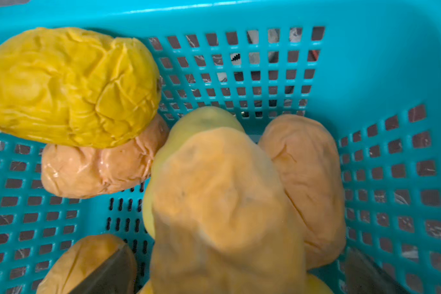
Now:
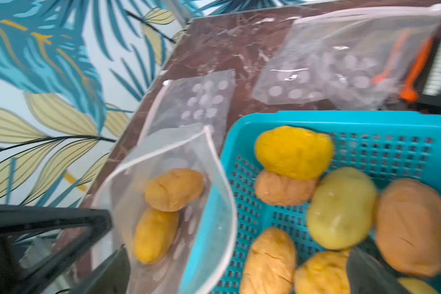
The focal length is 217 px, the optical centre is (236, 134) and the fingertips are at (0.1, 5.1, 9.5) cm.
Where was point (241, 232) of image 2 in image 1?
[23, 265]
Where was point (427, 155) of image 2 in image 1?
[317, 66]
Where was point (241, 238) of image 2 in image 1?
[29, 273]
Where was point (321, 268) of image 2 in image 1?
out of view
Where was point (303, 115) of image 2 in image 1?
[83, 1]
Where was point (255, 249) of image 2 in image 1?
out of view
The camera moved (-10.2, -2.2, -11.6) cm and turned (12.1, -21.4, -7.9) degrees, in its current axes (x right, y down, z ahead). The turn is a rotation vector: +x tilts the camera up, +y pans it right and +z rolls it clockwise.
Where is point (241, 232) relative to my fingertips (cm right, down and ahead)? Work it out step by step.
In image 1: (23, 265)
Lens distortion: small
Without the rotation = (23, 265) rotated by (-12.1, 21.4, 7.9) degrees = (113, 268)
Shift in x = 113 - 241 = -128 px
Pixels from centre = 113 - 236 = -123 px
Depth = (focal length * move right - pixels from centre * move ahead) / shift = (217 * (-10.2) - (-123) * (-11.6)) / (-128) = (-2213.4 - 1426.8) / (-128) = -3640.2 / (-128) = 28.4 cm
Right of the camera: about 0.7 cm
Down from the camera: about 11.9 cm
Offset = (right, down, depth) - fingertips = (0.7, 11.9, 28.4) - (0.1, 5.1, 9.5) = (0.6, 6.8, 18.9) cm
Between the fingers? no
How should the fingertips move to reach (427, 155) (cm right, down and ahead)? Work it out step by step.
In image 1: (317, 66)
Lens distortion: small, but non-square pixels can throw off triangulation
Depth: about 21.8 cm
Right of the camera: about 19.3 cm
Down from the camera: about 1.9 cm
Offset = (right, down, depth) - fingertips = (19.3, 1.9, 21.8) - (0.1, 5.1, 9.5) = (19.2, -3.2, 12.3) cm
Between the fingers? no
